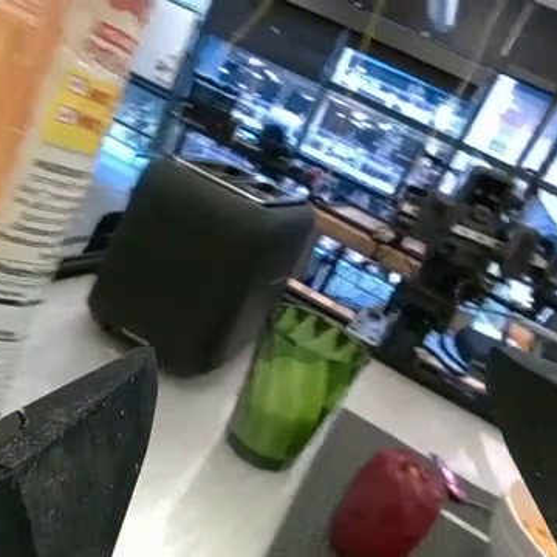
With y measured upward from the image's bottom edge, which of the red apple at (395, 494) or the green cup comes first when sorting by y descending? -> the green cup
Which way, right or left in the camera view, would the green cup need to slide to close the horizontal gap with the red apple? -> right
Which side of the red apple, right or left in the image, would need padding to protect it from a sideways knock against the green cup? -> left
